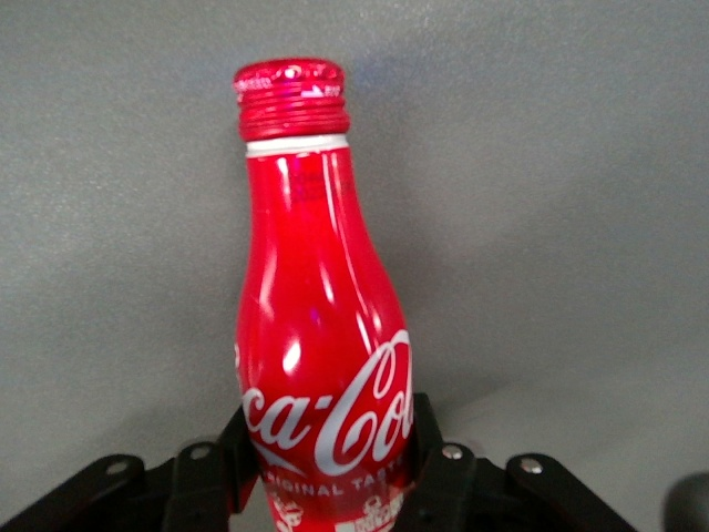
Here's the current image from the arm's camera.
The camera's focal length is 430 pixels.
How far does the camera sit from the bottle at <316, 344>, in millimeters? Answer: Somewhere near 104mm.
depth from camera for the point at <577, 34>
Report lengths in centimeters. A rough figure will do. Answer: 13cm.
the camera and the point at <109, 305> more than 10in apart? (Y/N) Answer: N
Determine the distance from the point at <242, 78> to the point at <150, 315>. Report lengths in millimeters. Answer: Around 88mm, point to point.
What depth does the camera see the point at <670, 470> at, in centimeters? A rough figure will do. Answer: 18cm or so.
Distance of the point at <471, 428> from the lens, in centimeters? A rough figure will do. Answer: The point at <471, 428> sits about 17cm away.
